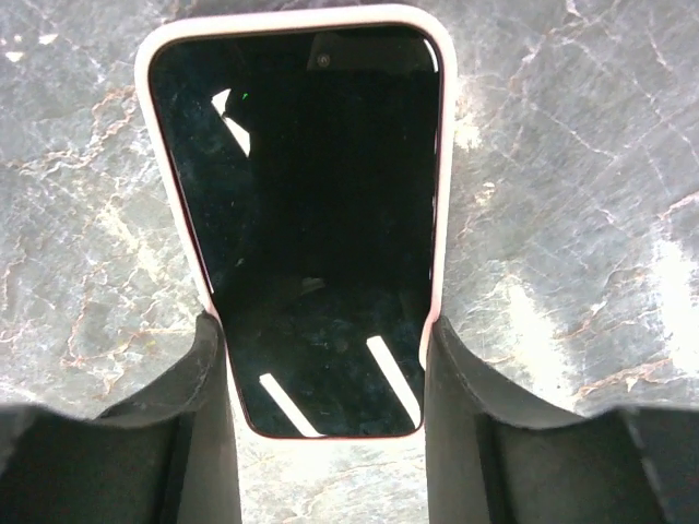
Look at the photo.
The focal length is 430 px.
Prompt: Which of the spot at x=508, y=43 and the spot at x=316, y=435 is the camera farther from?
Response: the spot at x=316, y=435

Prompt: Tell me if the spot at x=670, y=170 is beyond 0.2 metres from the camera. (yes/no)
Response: no

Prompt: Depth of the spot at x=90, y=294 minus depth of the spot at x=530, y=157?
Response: around 0.025 metres

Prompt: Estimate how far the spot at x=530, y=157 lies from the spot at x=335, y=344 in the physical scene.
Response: around 0.083 metres

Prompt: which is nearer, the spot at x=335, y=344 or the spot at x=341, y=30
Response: the spot at x=341, y=30

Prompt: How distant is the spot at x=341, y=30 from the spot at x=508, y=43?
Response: around 0.042 metres

